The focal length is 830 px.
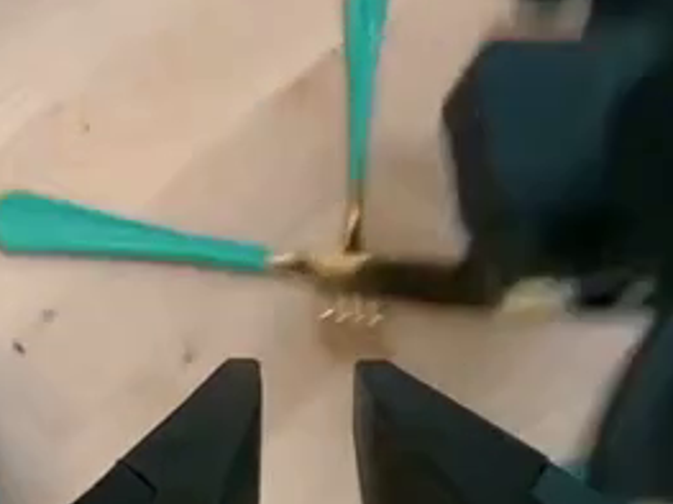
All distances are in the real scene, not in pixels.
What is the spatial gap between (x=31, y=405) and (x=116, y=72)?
12.9cm

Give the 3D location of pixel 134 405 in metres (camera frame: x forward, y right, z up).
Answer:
(0.277, -0.070, -0.053)

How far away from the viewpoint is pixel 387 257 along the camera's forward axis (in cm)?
32.3

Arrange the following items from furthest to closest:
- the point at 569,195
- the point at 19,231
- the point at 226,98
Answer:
the point at 226,98 > the point at 19,231 > the point at 569,195

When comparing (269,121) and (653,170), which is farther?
(269,121)

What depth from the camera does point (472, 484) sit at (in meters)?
0.073

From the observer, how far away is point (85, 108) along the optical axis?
0.303 m

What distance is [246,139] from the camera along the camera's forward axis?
32.0 centimetres

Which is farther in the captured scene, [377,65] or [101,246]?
[377,65]

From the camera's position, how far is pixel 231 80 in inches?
12.81

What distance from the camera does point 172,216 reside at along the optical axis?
30.2 centimetres

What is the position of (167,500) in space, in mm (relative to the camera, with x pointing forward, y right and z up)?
(66, -14, -20)

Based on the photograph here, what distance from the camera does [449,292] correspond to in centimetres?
32.6

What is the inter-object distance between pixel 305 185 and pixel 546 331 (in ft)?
0.360

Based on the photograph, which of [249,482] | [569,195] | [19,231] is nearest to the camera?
[249,482]

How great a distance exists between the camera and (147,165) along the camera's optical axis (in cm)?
30.4

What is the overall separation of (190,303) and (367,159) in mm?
93

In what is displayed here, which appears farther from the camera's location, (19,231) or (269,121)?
(269,121)

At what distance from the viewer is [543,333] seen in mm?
334

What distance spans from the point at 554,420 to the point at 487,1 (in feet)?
0.597

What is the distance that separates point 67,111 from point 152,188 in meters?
0.043

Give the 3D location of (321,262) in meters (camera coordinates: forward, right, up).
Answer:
(0.314, -0.007, -0.004)

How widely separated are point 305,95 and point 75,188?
0.099m
